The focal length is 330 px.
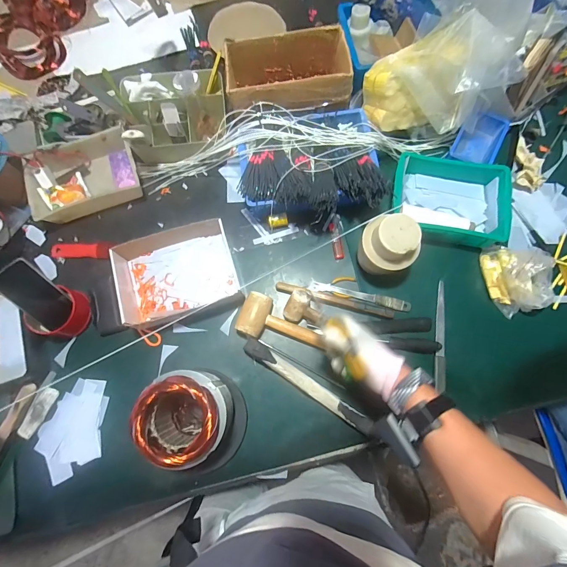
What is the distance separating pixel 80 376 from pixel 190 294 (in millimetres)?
282

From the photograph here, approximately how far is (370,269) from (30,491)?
82.8cm

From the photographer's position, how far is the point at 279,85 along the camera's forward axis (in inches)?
28.42

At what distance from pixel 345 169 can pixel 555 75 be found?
1.977ft

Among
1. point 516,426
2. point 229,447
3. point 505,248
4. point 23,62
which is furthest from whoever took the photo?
point 516,426

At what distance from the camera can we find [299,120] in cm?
74.4

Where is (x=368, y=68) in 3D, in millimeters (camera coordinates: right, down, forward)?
(199, -500, 766)

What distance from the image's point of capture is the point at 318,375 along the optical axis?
2.299ft

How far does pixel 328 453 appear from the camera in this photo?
0.672m

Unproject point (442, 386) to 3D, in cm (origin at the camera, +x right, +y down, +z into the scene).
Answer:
(32.9, 21.3, 68.3)

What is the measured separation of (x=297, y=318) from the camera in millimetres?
697

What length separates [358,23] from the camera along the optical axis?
81.0 cm

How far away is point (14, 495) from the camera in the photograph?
643mm

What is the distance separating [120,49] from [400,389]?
44.27 inches

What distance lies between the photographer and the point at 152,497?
0.637m

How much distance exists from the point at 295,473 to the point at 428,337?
0.395m

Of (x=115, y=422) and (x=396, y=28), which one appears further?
(x=396, y=28)

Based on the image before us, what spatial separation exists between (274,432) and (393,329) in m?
0.331

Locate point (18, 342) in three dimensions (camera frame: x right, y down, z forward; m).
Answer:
(-0.542, 0.122, 0.674)

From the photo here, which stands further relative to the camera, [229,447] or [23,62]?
[23,62]

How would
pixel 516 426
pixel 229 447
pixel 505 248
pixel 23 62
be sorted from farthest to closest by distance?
pixel 516 426 → pixel 23 62 → pixel 505 248 → pixel 229 447

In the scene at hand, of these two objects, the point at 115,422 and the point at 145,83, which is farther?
the point at 145,83

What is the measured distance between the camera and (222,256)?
74.9cm
